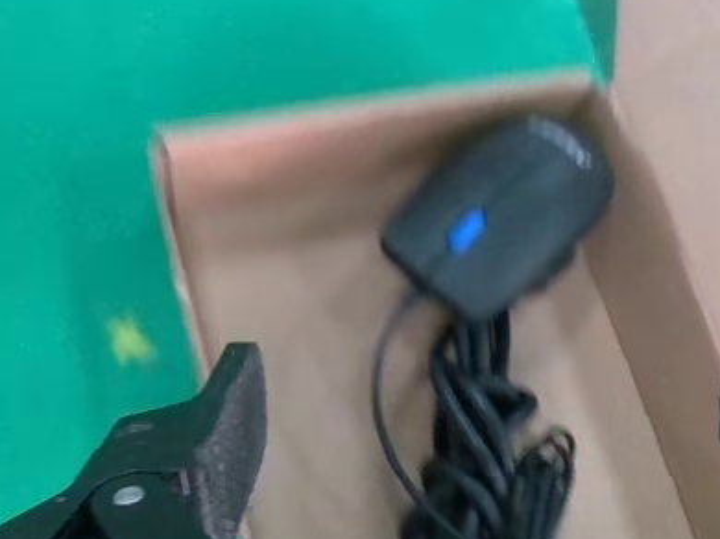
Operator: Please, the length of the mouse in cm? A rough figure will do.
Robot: 9
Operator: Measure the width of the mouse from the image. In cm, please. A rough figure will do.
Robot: 6
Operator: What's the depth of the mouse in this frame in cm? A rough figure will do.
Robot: 31
